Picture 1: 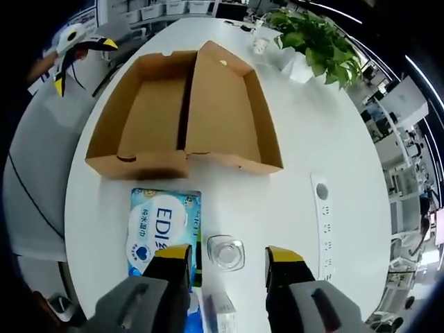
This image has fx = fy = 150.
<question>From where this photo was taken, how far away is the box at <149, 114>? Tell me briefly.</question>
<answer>The box at <149, 114> sits 10.2 inches from the camera.</answer>
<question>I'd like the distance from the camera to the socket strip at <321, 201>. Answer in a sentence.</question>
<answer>Seen from the camera, the socket strip at <321, 201> lies at a depth of 11.3 inches.</answer>
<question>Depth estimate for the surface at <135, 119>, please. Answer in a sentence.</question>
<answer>The surface at <135, 119> has a depth from the camera of 9.8 inches.</answer>
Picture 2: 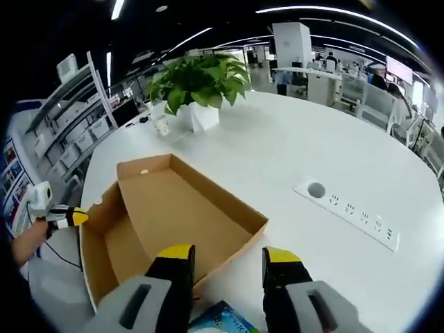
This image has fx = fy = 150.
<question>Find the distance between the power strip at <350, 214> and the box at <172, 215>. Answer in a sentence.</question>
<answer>The distance separating the power strip at <350, 214> and the box at <172, 215> is roughly 13.2 inches.</answer>
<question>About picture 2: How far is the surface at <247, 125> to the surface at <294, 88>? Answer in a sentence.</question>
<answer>Going straight from the surface at <247, 125> to the surface at <294, 88> covers 158.0 inches.</answer>
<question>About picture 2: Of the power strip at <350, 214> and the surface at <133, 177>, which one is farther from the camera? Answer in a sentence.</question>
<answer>Between the surface at <133, 177> and the power strip at <350, 214>, the greater distance from the camera belongs to the surface at <133, 177>.</answer>
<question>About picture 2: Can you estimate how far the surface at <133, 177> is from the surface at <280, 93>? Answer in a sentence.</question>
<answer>The straight-line distance between the surface at <280, 93> and the surface at <133, 177> is 154.4 inches.</answer>
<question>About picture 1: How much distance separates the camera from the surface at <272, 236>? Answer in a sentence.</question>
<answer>The surface at <272, 236> has a depth from the camera of 9.5 inches.</answer>
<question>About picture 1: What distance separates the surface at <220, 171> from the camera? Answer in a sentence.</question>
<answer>From where the picture was taken, the surface at <220, 171> is about 10.1 inches away.</answer>
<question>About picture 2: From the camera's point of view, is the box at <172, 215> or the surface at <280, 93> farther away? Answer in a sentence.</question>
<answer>Of the surface at <280, 93> and the box at <172, 215>, the one sitting further away is the surface at <280, 93>.</answer>
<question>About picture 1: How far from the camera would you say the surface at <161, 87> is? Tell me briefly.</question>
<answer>The surface at <161, 87> sits 11.4 inches from the camera.</answer>
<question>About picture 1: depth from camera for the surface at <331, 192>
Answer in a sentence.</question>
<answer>The surface at <331, 192> appears at a camera distance of 11.9 inches.</answer>
